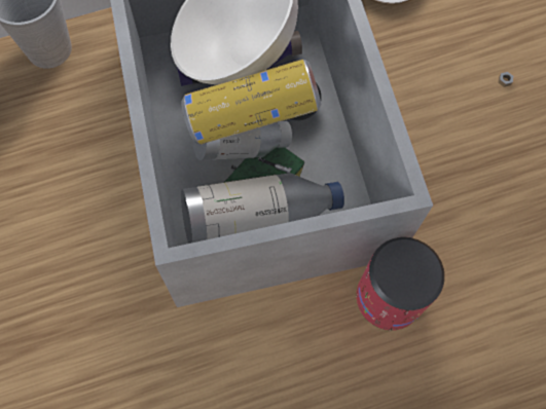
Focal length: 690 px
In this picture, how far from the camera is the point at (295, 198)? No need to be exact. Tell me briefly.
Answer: Maybe 71 centimeters.
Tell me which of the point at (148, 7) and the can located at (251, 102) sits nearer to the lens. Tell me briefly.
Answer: It looks like the can located at (251, 102) is nearer.
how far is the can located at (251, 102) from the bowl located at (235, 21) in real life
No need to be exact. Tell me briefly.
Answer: I get 16 centimeters.
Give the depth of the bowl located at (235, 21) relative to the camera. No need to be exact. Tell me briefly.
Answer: Depth: 78 centimeters.
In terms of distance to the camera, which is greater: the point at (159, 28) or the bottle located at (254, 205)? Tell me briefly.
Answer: That would be the point at (159, 28).
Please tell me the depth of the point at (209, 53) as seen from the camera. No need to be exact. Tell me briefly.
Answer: 77 centimeters or so.
